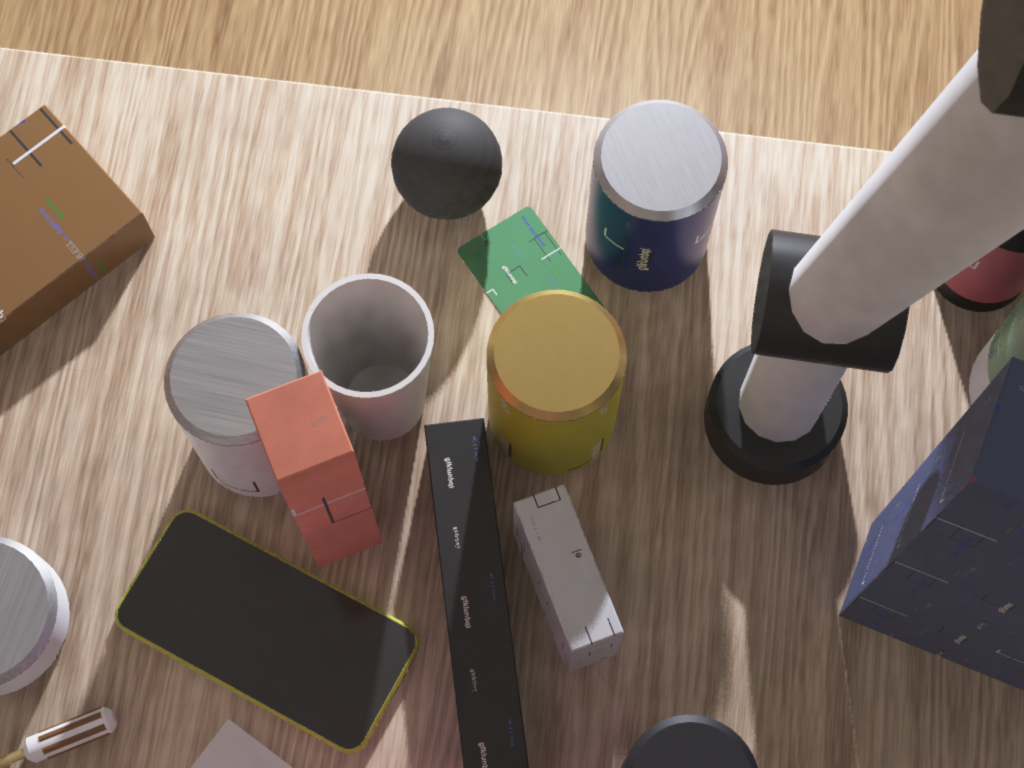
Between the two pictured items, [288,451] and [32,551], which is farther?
[32,551]

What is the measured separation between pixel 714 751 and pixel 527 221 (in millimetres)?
364

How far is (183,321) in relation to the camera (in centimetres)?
98.4

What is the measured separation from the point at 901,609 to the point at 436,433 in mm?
269

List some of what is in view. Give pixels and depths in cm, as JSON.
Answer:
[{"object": "phone", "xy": [268, 630], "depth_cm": 91.5}, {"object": "cup", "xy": [372, 352], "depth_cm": 95.5}]

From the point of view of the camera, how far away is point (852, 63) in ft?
6.058

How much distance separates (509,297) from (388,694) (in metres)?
0.248

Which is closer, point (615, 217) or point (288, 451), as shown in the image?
point (288, 451)

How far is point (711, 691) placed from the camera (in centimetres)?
91.2

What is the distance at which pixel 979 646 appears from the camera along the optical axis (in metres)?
0.868

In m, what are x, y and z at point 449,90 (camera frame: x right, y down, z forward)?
(-0.070, -0.328, 1.835)

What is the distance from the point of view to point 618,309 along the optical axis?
0.987m

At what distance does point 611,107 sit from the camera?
1.828 meters

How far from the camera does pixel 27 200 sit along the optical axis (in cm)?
97.1

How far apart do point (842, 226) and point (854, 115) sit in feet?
4.155

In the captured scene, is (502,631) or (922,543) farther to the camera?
(502,631)

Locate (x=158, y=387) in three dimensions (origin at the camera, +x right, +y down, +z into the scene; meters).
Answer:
(-0.209, 0.002, 0.971)

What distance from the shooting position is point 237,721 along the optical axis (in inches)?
35.71
